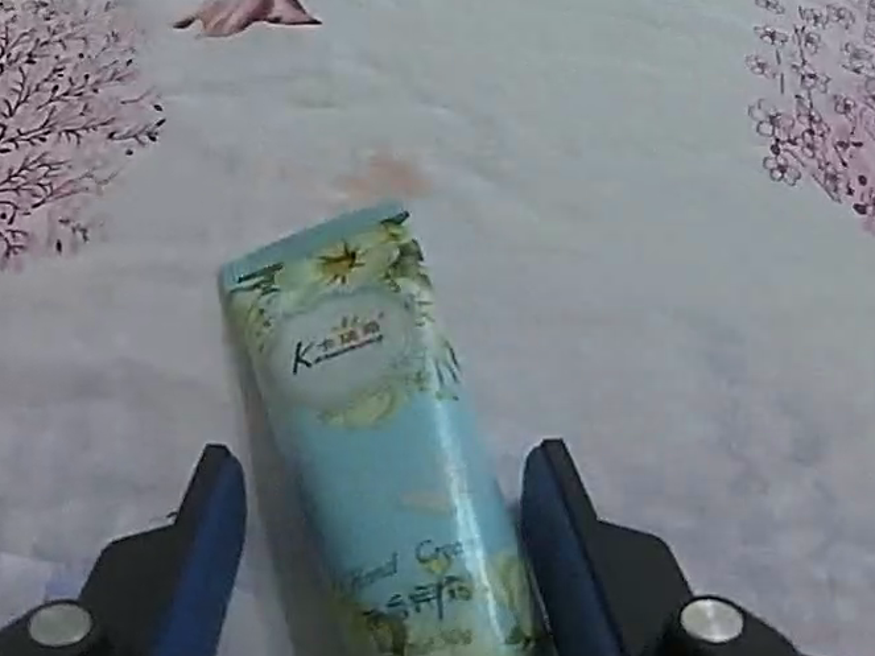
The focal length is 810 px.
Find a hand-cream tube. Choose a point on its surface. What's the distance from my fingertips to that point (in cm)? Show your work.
Where the fingertips would meet: pixel (384, 491), depth ≈ 13.1 cm
Hand-cream tube: pixel (412, 543), depth ≈ 10.2 cm
Ahead = object depth - fingertip depth = 10.2 - 13.1 = -2.9 cm
Right of the fingertips ≈ 0.4 cm
Down from the fingertips ≈ -0.1 cm
Distance = √(ahead² + right² + down²) = √((-2.9)² + 0.4² + (-0.1)²) = 2.9 cm
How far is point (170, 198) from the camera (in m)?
0.16
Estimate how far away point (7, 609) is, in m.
0.11
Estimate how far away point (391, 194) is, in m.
0.16
